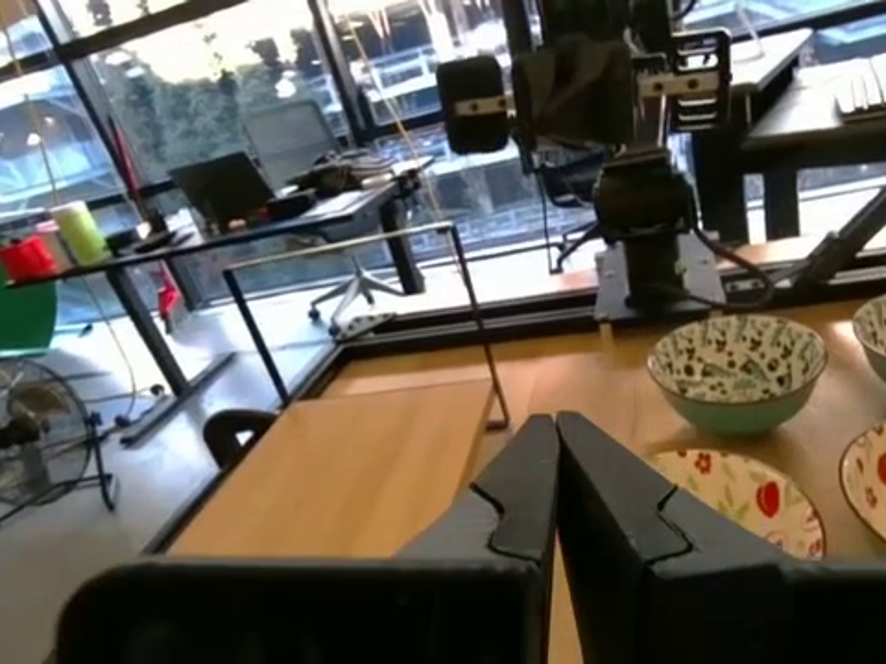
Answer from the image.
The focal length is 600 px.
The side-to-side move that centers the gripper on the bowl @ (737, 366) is 7 inches right.
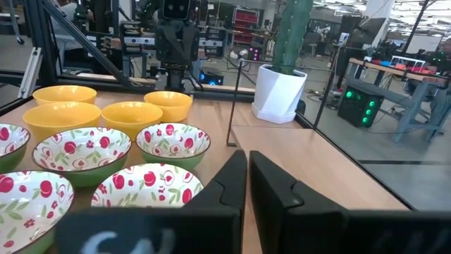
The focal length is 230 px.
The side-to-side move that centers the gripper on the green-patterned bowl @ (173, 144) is 5 inches left.
